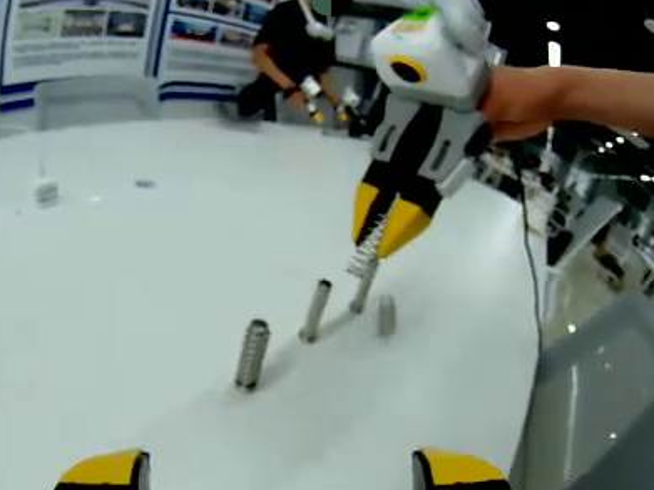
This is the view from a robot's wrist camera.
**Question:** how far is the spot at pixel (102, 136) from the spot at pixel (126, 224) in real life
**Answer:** Best guess: 0.553 m.

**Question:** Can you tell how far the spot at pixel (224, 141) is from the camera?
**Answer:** 0.920 m, roughly.

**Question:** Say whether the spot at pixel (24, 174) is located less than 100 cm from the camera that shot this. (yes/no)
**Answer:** yes

